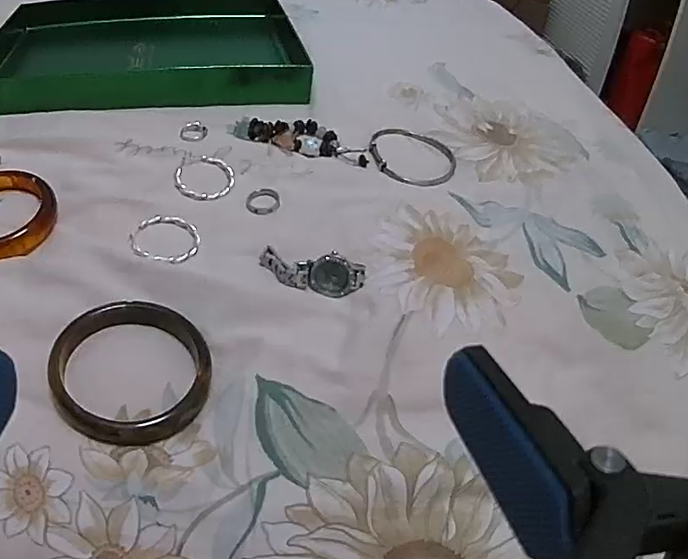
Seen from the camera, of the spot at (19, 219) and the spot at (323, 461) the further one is the spot at (19, 219).
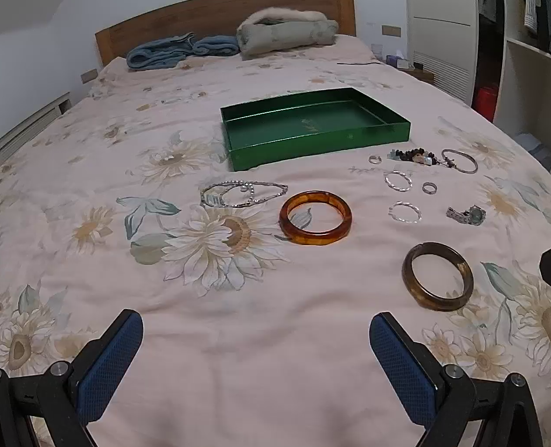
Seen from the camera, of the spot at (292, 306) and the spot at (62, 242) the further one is the spot at (62, 242).
